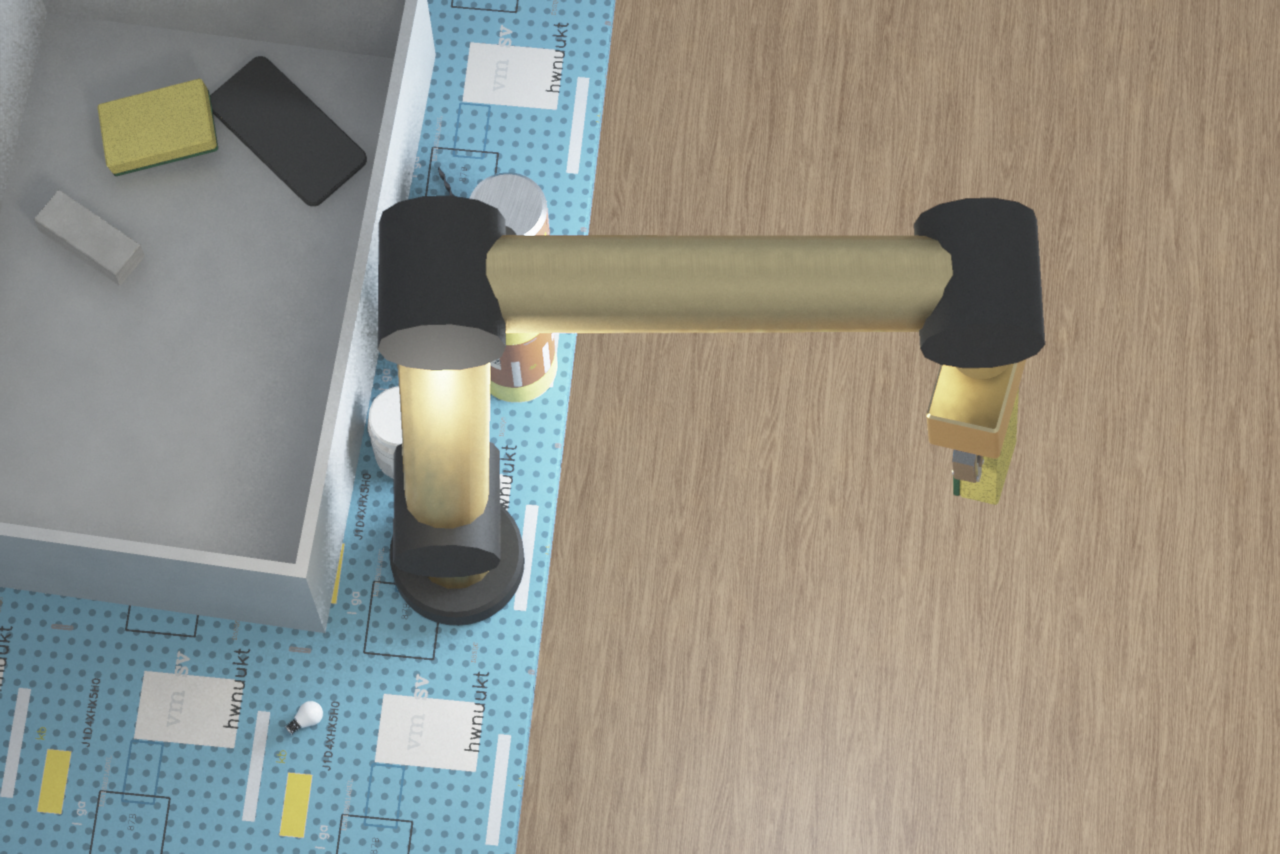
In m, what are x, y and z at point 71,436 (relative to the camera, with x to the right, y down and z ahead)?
(-0.538, 0.009, 3.202)

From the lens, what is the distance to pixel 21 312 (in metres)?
3.25

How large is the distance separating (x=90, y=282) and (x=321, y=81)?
0.30 metres

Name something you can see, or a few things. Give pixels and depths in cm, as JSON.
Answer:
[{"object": "bulb", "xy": [305, 717], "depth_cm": 308.7}]

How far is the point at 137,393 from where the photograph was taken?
126.60 inches

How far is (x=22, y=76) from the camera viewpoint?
3294 mm

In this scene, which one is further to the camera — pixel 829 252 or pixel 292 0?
pixel 292 0

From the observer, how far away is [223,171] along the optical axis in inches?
129.67

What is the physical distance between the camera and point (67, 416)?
3.21 metres

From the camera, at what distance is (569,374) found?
322.2cm

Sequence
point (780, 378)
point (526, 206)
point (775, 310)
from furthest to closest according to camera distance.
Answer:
point (780, 378)
point (526, 206)
point (775, 310)

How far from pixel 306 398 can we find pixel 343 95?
318 mm

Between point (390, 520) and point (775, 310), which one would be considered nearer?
point (775, 310)

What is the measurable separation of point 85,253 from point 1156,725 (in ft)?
4.87

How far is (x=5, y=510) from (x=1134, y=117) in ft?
5.65

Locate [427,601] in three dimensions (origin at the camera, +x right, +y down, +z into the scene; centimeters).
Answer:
(-19.5, 16.0, 310.8)

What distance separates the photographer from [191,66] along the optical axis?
333.3 centimetres

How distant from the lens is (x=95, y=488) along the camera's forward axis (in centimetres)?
318.3
